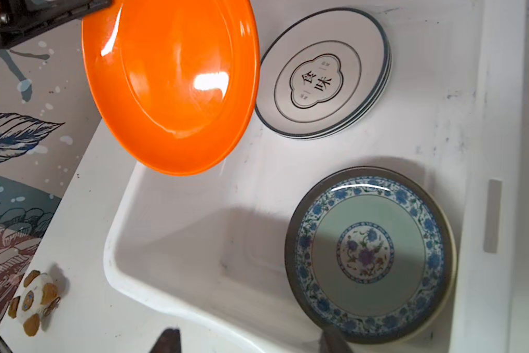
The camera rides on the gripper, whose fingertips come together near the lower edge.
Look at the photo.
| Hand cam up/down from the gripper's centerline for the orange plate at (169, 49) | up |
| left/right shift for the teal-patterned plate at (370, 244) (centimeters; positive means right) | 11.8 |
| the orange plate at (169, 49) left/right of gripper | left |
| viewer distance to the teal-patterned plate at (370, 244) (centimeters) | 33.3 |
| depth reading for the orange plate at (169, 49) (centimeters) | 24.3 |
